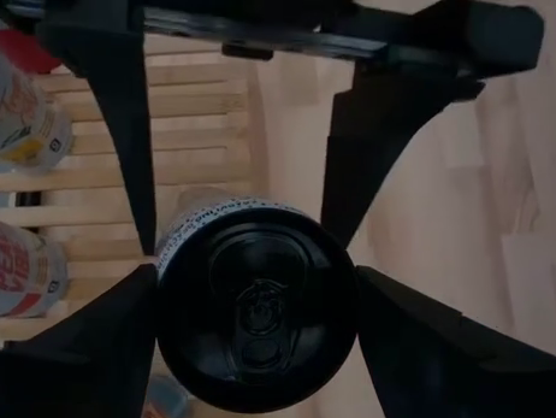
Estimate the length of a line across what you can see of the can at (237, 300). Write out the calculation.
Actual size ≈ 4.7 cm
Edge pixels: (159, 300), (356, 300)
Size in the image = 356 − 159 = 197 px
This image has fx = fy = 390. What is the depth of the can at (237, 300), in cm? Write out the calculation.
Distance = focal length × actual size / size in the image = 390 × 4.7 / 197 = 9.3 cm
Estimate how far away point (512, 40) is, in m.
0.11
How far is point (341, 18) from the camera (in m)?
0.13
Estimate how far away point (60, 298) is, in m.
0.26
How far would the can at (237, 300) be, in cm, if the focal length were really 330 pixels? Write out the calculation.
Distance = focal length × actual size / size in the image = 330 × 4.7 / 197 = 7.9 cm
